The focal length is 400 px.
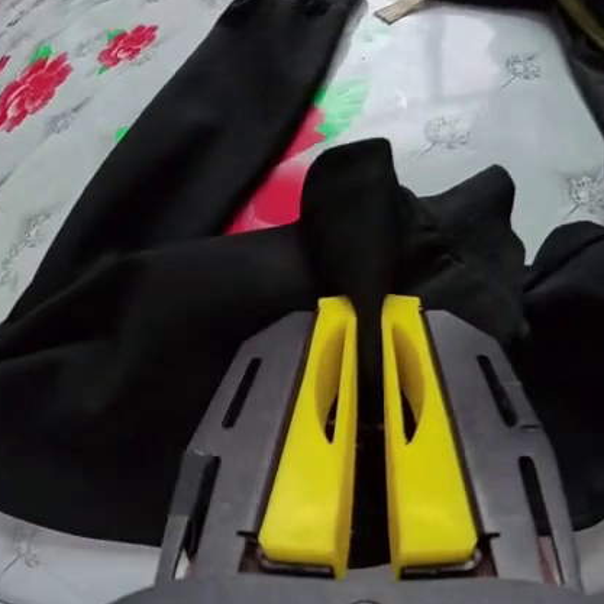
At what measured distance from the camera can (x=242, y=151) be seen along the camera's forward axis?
0.34 meters

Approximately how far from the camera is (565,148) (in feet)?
0.96

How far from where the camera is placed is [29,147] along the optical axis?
1.429 ft

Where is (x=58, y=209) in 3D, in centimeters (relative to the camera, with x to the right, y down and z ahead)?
(-25.8, -9.6, 38.4)

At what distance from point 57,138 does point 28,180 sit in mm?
61

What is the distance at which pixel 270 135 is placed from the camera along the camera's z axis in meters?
0.34

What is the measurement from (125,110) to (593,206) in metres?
0.48

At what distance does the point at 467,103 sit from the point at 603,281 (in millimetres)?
211

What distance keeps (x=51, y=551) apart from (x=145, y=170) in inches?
13.21

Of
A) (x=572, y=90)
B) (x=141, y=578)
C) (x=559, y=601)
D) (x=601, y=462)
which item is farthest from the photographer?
(x=572, y=90)

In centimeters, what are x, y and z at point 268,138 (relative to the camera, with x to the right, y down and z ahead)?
(-3.1, -14.3, 34.0)

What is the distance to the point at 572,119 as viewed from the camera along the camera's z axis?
30.1 cm

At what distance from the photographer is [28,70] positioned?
1.675 feet

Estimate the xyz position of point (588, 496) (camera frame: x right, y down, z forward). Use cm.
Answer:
(17.3, 12.0, 19.1)

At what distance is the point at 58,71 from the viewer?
0.48m

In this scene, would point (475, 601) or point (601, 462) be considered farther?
point (601, 462)

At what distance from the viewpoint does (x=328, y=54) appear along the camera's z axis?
1.208 ft

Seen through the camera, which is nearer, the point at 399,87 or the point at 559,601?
the point at 559,601

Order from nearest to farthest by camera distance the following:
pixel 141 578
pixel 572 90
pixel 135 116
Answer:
pixel 141 578
pixel 572 90
pixel 135 116

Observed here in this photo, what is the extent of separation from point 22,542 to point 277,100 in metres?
0.46

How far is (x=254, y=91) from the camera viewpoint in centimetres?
35.7

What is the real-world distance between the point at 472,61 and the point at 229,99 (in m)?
0.24

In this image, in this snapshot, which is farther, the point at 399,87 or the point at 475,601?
the point at 399,87
